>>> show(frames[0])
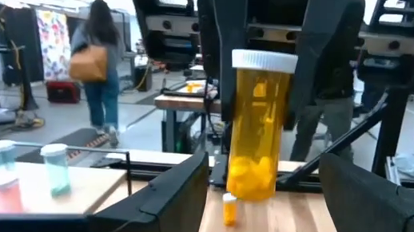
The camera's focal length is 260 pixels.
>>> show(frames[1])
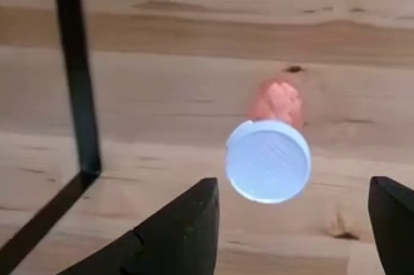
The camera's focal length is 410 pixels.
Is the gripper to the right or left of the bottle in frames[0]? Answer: right
